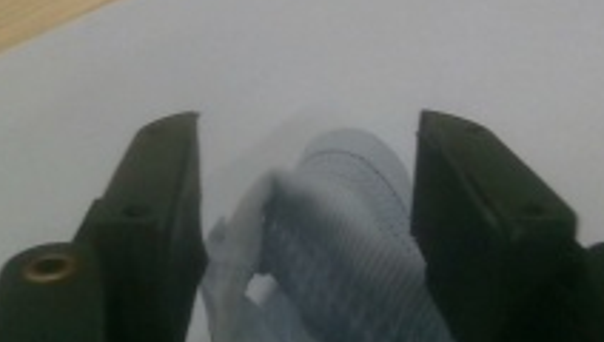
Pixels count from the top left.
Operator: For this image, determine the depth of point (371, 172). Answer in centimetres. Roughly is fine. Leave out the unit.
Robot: 22
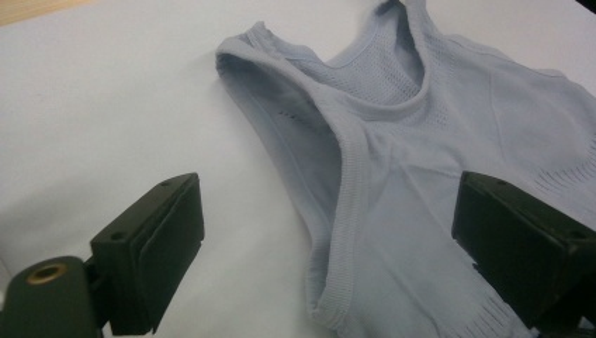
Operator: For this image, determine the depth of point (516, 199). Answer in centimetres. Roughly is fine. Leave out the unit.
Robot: 8
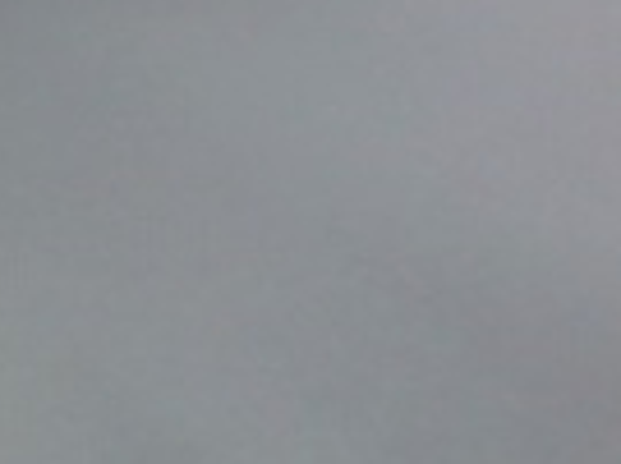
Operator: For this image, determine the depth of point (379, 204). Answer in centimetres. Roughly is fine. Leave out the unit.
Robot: 22
